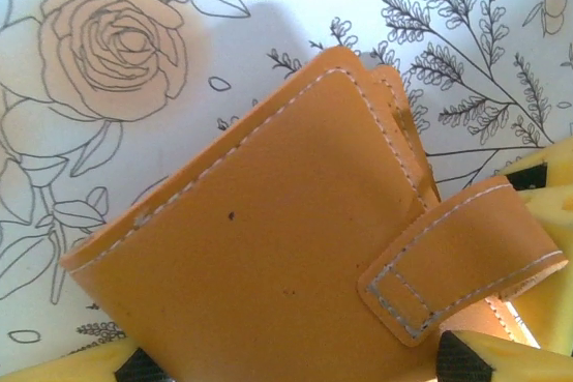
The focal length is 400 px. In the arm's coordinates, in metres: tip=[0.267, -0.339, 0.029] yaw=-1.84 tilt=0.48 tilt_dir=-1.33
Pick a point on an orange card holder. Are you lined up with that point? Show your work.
Orange card holder: pixel (272, 264)
Where the gripper would land: (304, 350)
Error right in the image ≈ -0.012 m
Error up in the image ≈ 0.028 m
Image right, in the arm's axes = (cos(yaw), sin(yaw)) = (cos(-1.84), sin(-1.84)) = (-0.266, -0.964)
Image up, in the arm's axes = (-sin(yaw), cos(yaw)) = (0.964, -0.266)
Move = error right × image right + error up × image up = -0.012 × (-0.266, -0.964) + 0.028 × (0.964, -0.266) = (0.030, 0.004) m
Target = tip + move = (0.267, -0.339) + (0.030, 0.004) = (0.297, -0.335) m
Length of the move = √(0.030² + 0.004²) = 0.030 m
Lined up (within 0.02 m)? 0.030 ≥ 0.02, so no
